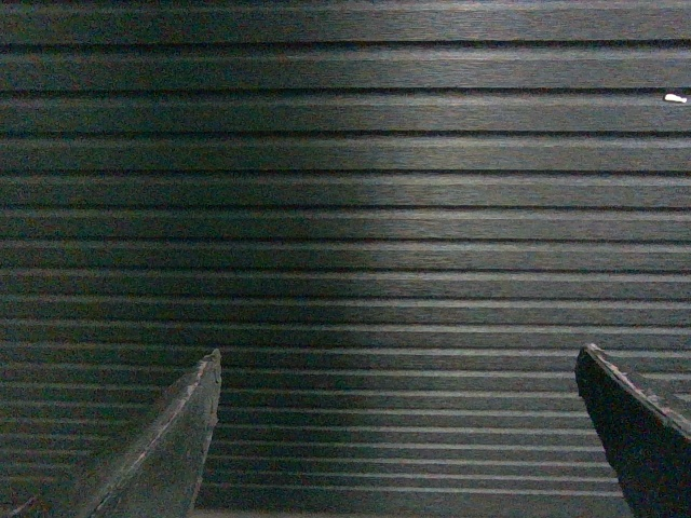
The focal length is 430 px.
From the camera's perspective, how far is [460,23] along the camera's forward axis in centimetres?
22.5

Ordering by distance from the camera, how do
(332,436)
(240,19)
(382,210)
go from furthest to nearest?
(332,436) → (382,210) → (240,19)

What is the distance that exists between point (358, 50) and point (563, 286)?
0.671 feet

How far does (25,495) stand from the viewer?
0.427 metres

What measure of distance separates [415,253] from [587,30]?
15.3 centimetres

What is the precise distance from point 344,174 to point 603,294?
0.654 ft

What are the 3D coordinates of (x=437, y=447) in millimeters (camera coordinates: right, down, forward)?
(75, 160, 388)

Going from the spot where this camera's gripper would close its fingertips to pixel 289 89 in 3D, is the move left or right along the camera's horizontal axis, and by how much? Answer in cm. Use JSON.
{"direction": "left", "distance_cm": 4.4}

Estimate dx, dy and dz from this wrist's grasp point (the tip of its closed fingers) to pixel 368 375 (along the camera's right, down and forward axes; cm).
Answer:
(0.3, 6.2, 24.6)

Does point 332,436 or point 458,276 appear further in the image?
point 332,436

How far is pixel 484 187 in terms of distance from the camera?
0.858ft

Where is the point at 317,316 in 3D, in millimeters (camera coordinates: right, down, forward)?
(-26, 35, 315)

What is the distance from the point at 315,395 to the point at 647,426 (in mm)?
303

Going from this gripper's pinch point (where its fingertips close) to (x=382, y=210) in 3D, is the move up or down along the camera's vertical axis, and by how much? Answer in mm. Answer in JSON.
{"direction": "up", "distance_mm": 59}

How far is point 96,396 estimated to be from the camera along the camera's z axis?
1.201 ft

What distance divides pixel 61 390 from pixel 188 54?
0.300 metres

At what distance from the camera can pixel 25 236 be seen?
0.291m

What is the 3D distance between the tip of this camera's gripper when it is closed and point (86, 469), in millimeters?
61

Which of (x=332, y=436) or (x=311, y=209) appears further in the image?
(x=332, y=436)

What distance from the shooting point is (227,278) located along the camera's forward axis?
0.300m

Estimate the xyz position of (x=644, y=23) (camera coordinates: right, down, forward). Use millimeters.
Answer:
(148, -126, 222)

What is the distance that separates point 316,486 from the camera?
417 mm

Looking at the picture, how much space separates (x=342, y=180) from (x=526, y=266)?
136 mm

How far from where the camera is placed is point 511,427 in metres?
0.373

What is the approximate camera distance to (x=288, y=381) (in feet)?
1.147

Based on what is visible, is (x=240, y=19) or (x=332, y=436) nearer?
(x=240, y=19)

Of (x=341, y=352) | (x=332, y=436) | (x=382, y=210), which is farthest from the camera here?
(x=332, y=436)
